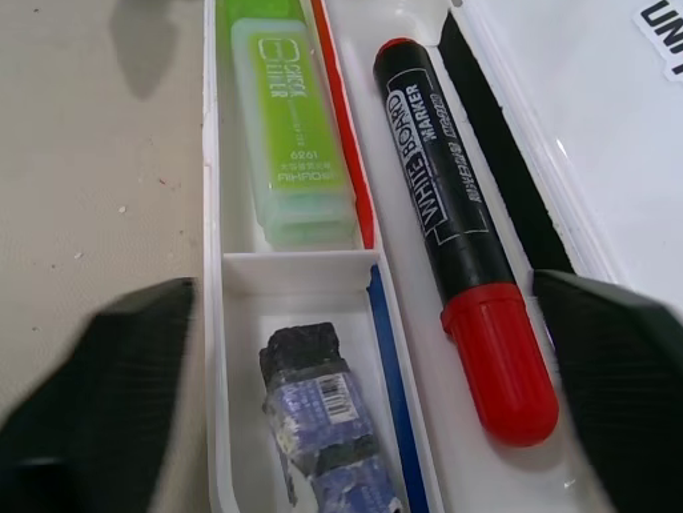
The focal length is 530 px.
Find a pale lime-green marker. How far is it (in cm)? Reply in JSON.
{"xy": [301, 185], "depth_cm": 13.3}
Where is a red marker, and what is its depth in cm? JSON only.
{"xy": [485, 317], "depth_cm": 12.1}
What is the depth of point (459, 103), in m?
0.186
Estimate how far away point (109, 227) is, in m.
0.146
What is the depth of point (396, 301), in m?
0.129
